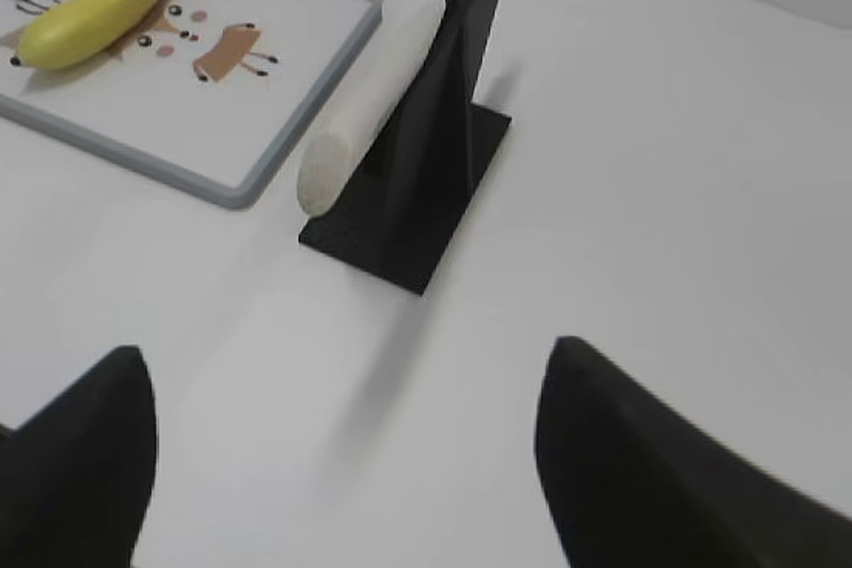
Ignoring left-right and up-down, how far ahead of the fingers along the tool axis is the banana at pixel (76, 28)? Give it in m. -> 0.393
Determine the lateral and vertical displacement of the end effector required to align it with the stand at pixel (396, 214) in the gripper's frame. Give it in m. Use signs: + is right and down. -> (0.029, 0.080)
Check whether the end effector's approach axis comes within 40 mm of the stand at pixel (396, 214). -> no
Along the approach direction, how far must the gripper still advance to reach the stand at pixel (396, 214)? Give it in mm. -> 280
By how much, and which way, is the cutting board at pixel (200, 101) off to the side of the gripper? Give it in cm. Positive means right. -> -8.9
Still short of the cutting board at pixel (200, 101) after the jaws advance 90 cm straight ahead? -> no
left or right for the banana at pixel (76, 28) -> left
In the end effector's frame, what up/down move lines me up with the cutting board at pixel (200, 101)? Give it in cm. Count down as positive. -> 4.1
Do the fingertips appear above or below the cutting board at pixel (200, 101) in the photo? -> below
